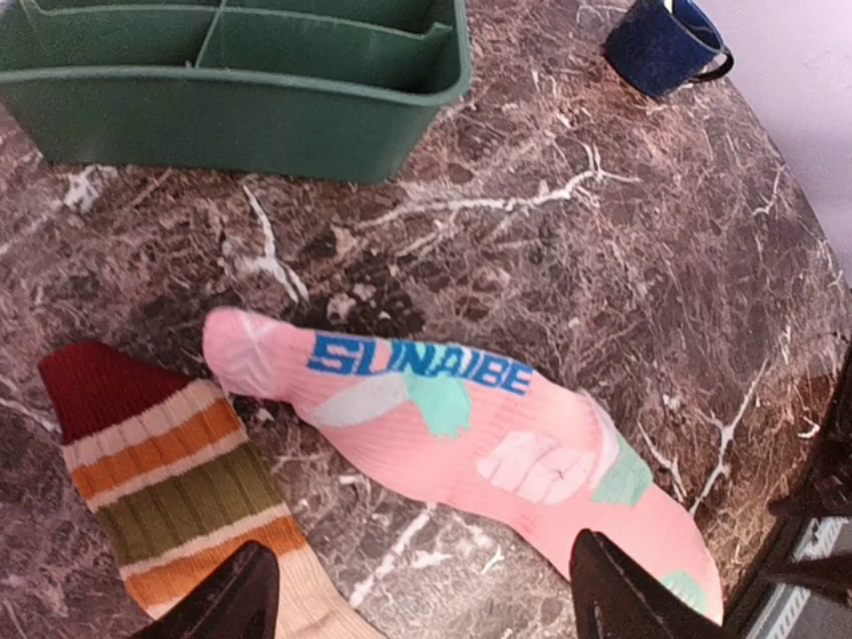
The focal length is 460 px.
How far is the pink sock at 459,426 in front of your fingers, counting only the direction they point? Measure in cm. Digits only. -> 8.7
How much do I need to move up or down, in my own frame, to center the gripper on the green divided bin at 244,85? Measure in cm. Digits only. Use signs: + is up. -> 10.8
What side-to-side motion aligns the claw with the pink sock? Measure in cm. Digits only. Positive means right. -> 1.5
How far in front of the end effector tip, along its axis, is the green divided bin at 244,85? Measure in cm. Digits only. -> 11.2
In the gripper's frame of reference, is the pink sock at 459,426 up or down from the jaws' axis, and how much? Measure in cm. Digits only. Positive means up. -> -2.6
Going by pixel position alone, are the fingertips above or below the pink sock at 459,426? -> below
